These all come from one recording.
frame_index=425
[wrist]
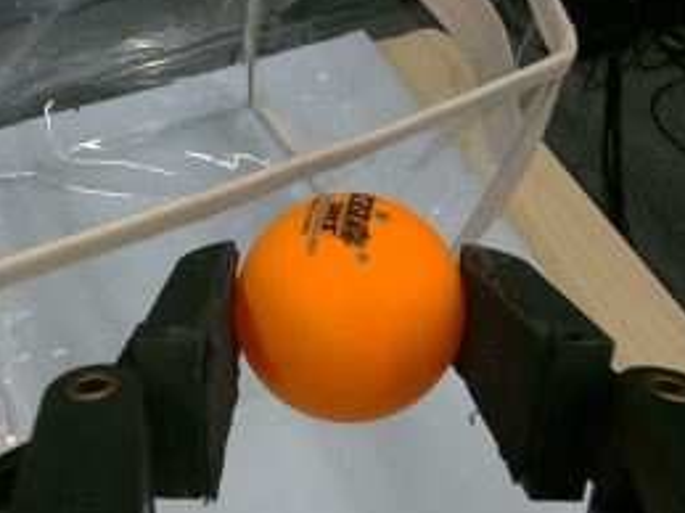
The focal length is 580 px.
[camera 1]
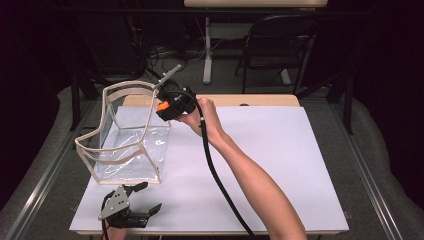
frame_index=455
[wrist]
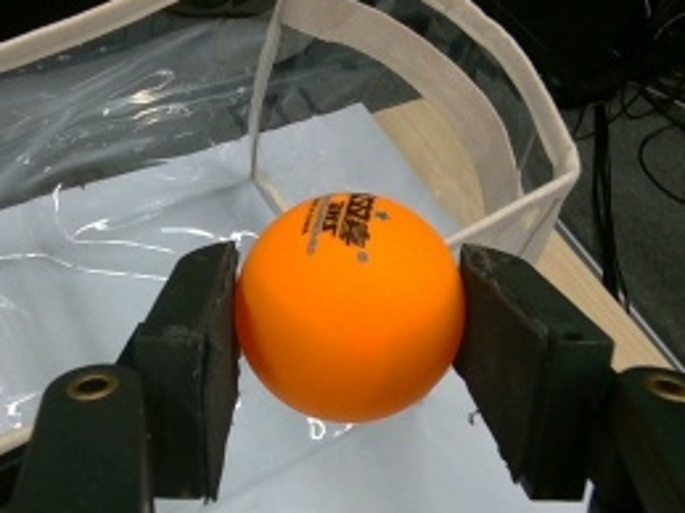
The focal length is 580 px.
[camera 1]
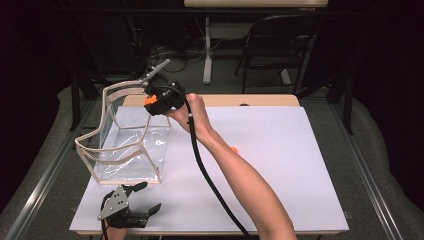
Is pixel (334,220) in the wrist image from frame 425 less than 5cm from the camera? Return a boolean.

False

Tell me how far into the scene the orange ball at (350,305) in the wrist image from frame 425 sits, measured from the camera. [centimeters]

Estimated at 7cm.

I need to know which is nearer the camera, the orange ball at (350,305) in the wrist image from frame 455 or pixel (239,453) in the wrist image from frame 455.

The orange ball at (350,305) in the wrist image from frame 455 is closer to the camera.

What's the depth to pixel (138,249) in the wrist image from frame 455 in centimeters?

Looks like 38cm.

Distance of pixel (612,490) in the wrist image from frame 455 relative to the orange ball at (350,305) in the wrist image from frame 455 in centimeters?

Somewhere around 4cm.

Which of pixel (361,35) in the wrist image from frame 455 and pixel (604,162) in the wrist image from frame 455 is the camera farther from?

The more distant is pixel (604,162) in the wrist image from frame 455.

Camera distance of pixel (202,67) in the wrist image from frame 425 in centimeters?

Roughly 42cm from the viewpoint.

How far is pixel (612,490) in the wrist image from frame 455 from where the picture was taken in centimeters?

Roughly 7cm.

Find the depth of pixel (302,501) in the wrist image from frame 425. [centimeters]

About 31cm from the camera.

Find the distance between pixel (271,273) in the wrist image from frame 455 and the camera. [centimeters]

I'd estimate 8cm.

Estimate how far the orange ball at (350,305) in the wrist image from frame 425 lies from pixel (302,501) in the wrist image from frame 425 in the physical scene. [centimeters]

Approximately 27cm.

